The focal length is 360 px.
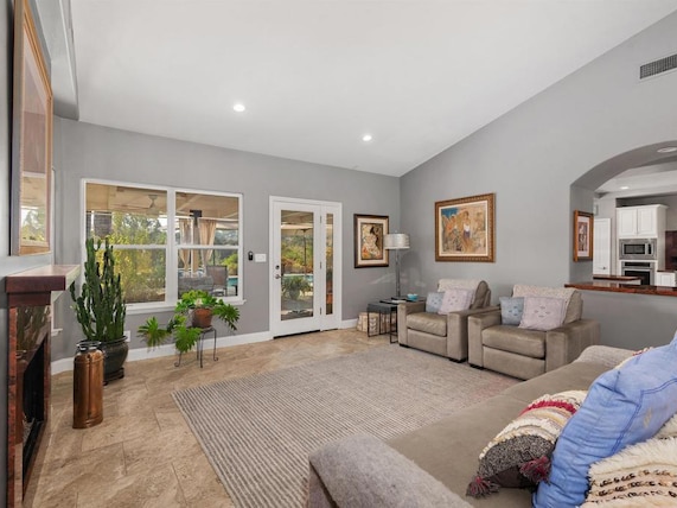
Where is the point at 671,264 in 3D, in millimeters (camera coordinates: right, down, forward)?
(6173, 186, 6487)

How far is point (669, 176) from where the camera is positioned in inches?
227

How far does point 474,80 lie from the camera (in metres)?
3.84

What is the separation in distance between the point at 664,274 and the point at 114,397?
845 centimetres

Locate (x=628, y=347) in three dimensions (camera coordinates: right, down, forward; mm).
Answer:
(3066, 982, 3707)

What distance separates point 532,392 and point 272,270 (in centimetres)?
382

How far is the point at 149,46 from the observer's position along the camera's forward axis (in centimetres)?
293

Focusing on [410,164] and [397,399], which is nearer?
[397,399]

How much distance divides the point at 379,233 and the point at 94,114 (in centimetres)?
420

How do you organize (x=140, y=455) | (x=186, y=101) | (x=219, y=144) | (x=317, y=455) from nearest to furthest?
1. (x=317, y=455)
2. (x=140, y=455)
3. (x=186, y=101)
4. (x=219, y=144)

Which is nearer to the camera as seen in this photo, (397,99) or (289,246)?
(397,99)

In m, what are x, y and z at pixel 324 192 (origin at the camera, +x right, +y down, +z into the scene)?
(-0.22, -0.95, 5.59)

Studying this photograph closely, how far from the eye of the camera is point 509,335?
3.51m

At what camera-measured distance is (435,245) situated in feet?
18.6

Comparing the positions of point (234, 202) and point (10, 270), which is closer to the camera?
point (10, 270)

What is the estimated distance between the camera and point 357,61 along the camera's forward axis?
3364 mm

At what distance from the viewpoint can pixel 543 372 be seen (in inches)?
128

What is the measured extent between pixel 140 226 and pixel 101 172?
2.26ft

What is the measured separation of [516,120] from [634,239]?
4.25 metres

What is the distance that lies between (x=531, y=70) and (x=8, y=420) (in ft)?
16.0

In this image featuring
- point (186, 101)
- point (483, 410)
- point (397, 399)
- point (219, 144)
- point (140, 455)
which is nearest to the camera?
point (483, 410)

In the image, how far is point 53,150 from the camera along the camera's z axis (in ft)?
12.3

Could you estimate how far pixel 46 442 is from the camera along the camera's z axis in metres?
2.44
